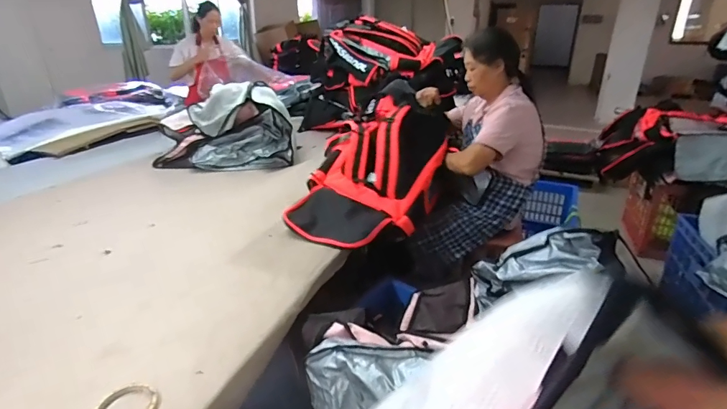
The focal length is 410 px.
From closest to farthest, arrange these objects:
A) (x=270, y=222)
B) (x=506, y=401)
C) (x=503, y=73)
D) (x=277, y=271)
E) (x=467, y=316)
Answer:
(x=506, y=401)
(x=277, y=271)
(x=467, y=316)
(x=270, y=222)
(x=503, y=73)

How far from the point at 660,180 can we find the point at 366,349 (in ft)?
7.452

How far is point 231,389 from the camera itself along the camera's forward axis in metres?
0.704

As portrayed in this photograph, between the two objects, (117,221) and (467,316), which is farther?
(117,221)

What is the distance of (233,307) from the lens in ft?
2.750

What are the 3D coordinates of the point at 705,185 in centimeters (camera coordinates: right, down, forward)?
(173.9, -9.7, 209.1)

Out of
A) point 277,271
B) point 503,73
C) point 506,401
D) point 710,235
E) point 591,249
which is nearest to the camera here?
point 506,401

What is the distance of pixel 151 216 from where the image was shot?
50.34 inches

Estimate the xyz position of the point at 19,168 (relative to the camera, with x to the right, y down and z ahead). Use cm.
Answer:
(-139.6, -14.7, 167.1)

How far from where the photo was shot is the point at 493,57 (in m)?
1.388

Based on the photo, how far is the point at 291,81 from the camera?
2.545 meters

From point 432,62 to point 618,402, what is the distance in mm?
1988

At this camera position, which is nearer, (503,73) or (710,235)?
(503,73)

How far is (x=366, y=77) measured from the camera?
1.943m

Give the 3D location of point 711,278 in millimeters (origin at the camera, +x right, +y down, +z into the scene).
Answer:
(1142, 242, 1350)

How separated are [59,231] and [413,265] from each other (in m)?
1.128

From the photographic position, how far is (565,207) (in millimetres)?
2244

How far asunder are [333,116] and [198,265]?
1.352 meters

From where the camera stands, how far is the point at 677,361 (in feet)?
0.673

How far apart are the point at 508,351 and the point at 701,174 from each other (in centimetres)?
247.6

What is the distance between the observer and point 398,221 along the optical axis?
1288 mm

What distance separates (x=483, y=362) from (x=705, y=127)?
8.221 ft

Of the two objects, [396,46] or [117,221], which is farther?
[396,46]
